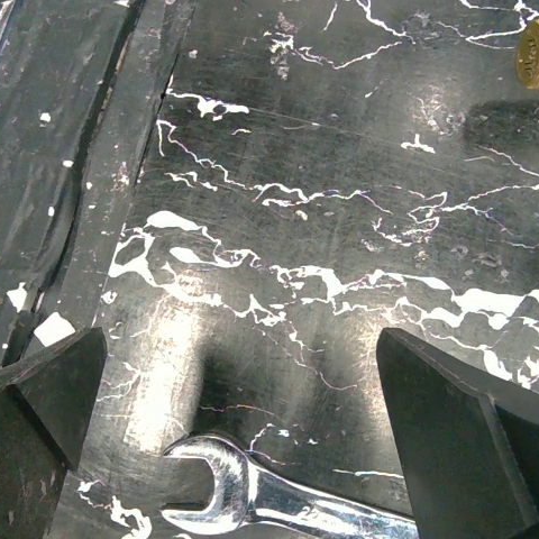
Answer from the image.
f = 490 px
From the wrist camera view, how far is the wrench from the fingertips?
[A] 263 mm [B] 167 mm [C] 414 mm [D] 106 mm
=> D
